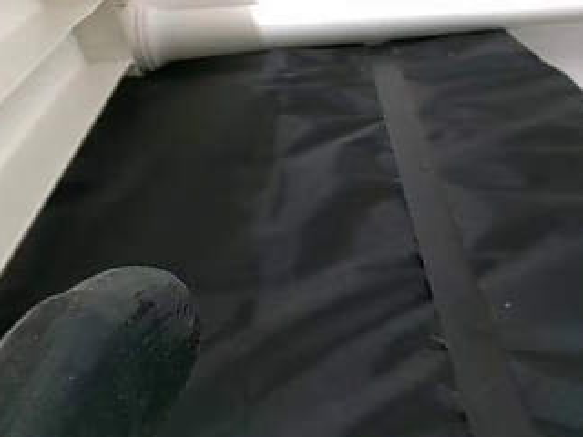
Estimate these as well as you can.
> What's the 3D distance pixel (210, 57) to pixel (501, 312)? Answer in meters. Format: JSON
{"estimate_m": 0.346}
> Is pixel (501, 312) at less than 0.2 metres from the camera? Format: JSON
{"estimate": false}
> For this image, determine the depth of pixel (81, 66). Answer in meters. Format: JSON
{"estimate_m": 0.484}
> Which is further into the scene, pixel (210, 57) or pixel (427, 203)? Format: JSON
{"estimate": "pixel (210, 57)"}
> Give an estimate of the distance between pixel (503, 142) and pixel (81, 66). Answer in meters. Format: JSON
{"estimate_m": 0.273}
